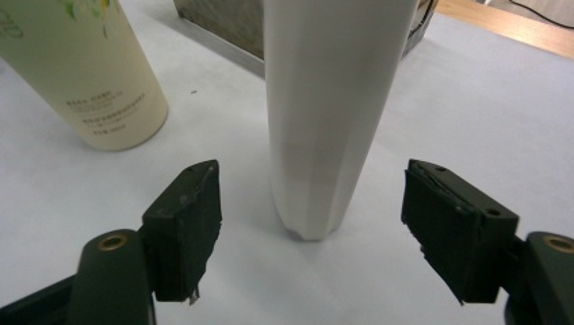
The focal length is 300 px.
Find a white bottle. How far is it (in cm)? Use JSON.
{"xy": [71, 48], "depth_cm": 17.2}
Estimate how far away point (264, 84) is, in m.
0.291
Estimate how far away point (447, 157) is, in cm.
24.2
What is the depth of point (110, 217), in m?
0.219
